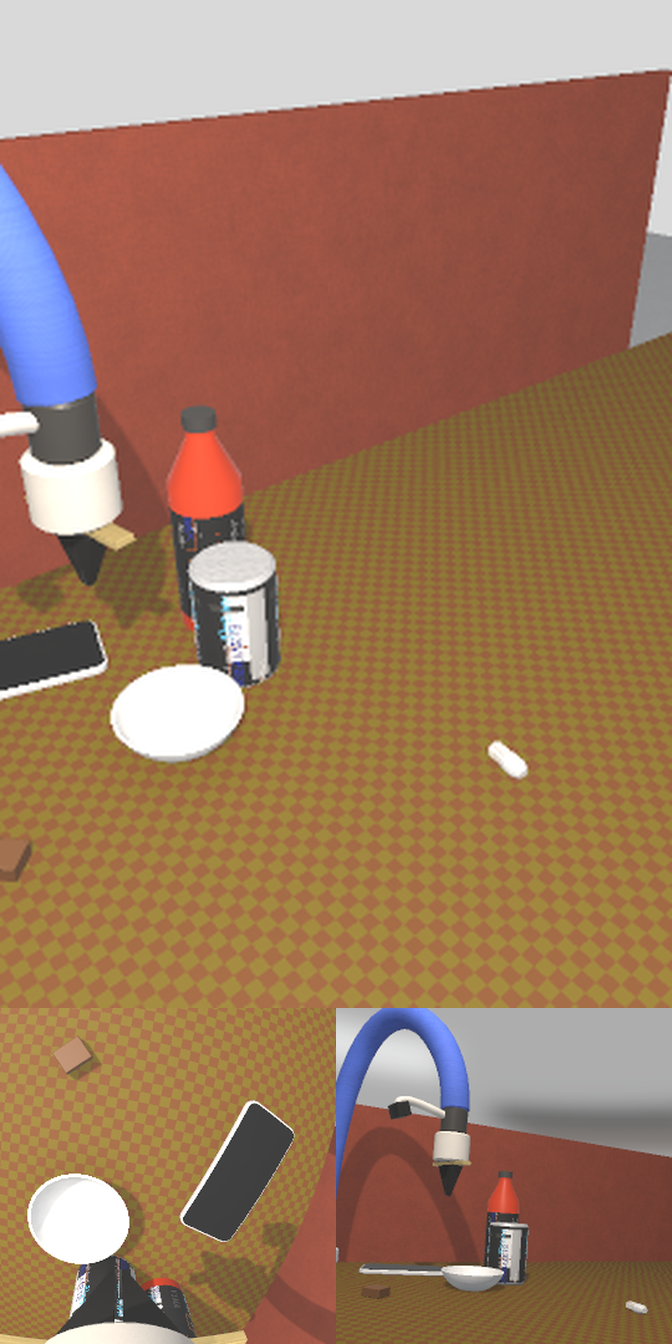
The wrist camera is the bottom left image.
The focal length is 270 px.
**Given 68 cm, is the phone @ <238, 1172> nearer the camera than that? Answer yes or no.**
Yes.

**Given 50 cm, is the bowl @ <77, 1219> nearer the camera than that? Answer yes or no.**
Yes.

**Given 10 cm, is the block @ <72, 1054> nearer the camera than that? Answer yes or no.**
No.

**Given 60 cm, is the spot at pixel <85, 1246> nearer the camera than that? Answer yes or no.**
Yes.

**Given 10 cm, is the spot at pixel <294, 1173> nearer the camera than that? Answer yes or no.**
No.

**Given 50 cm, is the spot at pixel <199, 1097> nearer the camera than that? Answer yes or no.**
Yes.

